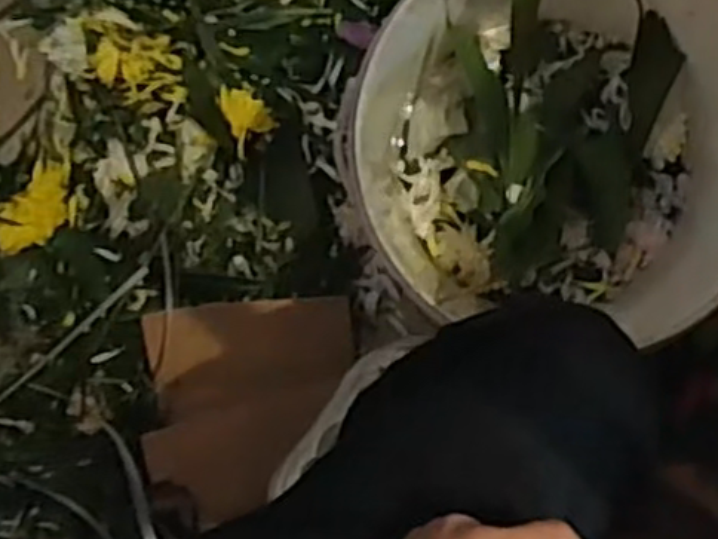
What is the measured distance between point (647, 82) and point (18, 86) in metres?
0.62

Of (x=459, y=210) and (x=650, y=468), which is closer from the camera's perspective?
(x=650, y=468)

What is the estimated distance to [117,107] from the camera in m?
0.99

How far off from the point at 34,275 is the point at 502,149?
0.48m

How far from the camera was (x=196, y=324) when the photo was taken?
1.00m

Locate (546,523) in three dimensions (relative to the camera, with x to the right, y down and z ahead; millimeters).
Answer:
(82, 111, 438)

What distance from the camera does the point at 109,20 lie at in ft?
3.26

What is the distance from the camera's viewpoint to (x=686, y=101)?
85.5 cm

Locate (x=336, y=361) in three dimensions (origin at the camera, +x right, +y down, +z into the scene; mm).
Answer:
(-22, 91, 1008)

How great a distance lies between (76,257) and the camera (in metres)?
1.01

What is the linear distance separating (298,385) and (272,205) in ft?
0.59

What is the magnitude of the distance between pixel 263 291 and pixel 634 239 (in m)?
0.36

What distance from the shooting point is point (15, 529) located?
1.05m

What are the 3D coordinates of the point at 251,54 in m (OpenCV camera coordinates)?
(-0.104, -0.208, 0.967)

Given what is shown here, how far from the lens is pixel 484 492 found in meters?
0.50

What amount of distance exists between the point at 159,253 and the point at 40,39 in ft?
0.85

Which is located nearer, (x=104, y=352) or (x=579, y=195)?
(x=579, y=195)

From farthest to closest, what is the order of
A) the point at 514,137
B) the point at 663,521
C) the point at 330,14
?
the point at 330,14 → the point at 514,137 → the point at 663,521

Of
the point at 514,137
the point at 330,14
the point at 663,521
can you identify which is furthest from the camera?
the point at 330,14

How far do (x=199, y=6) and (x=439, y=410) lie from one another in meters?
0.58

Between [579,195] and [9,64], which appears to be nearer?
[579,195]

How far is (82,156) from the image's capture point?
1017 mm

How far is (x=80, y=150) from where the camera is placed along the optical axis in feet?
3.35
